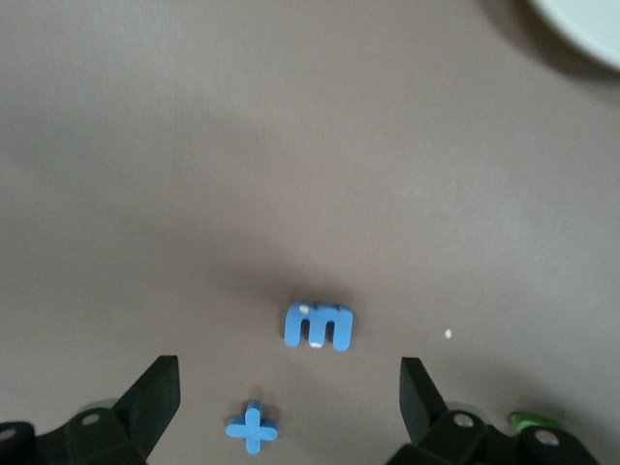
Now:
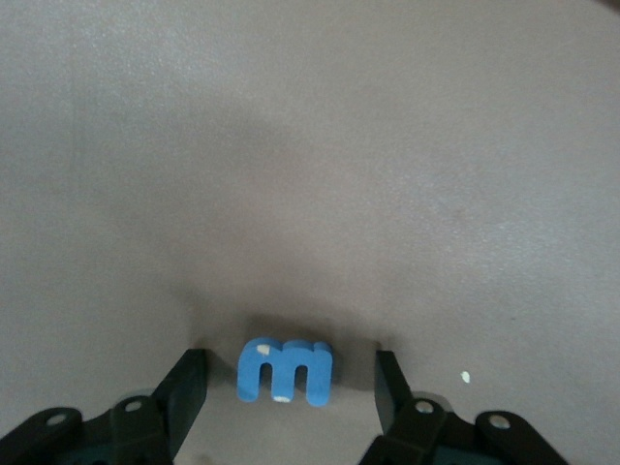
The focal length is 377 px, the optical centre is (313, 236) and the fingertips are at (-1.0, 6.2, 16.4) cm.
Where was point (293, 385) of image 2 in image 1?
[324, 335]
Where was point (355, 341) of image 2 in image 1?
[368, 304]
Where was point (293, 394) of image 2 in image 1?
[323, 342]
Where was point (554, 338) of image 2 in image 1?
[514, 306]
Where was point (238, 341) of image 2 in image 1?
[285, 302]
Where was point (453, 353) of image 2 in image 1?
[440, 316]
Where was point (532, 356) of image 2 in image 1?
[496, 319]
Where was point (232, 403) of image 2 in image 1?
[280, 347]
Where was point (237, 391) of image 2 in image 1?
[285, 339]
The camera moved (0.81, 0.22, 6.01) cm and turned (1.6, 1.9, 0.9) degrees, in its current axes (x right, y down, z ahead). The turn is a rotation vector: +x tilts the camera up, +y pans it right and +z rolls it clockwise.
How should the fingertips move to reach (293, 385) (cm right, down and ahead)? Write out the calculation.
Match in image 1: (324, 335)
Lens distortion: small
Corrected for the turn = (324, 335) rotated by (-1.6, -1.9, -0.9) degrees = (313, 346)
Shift in y = 346 − 385 = -39 px
Pixels from centre = 346 − 236 = 110 px
Depth = (focal length × move down − pixels from centre × move ahead) ÷ shift = (377 × 0.22 − 110 × 6.01) ÷ (-39) = (82.94 − 661.1) ÷ (-39) = -578.16 ÷ (-39) = 14.8 cm
Right of the camera = (x − centre x) × depth ÷ focal length = (293 − 313) × 14.8 ÷ 377 = -0.8 cm
Down from the camera = (y − centre y) × depth ÷ focal length = (385 − 236) × 14.8 ÷ 377 = 5.8 cm
Offset = (right, down, depth) − fingertips = (-0.8, 5.8, 14.8) − (-1.0, 6.2, 16.4) = (0.2, -0.4, -1.6) cm
If I closed now, would that point be between the fingertips? yes
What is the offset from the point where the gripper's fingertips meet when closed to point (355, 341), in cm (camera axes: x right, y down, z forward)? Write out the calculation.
Match in image 1: (368, 304)
Lens distortion: small
Corrected for the turn = (368, 304) rotated by (-1.6, -1.9, -0.9) degrees = (357, 314)
Shift in y = 314 − 341 = -27 px
Pixels from centre = 314 − 236 = 78 px
Depth = (focal length × move down − pixels from centre × move ahead) ÷ shift = (377 × 0.22 − 78 × 6.01) ÷ (-27) = (82.94 − 468.78) ÷ (-27) = -385.84 ÷ (-27) = 14.3 cm
Right of the camera = (x − centre x) × depth ÷ focal length = (355 − 313) × 14.3 ÷ 377 = 1.6 cm
Down from the camera = (y − centre y) × depth ÷ focal length = (341 − 236) × 14.3 ÷ 377 = 4.0 cm
Offset = (right, down, depth) − fingertips = (1.6, 4.0, 14.3) − (-1.0, 6.2, 16.4) = (2.6, -2.2, -2.1) cm
If I closed now, would that point be between the fingertips? no
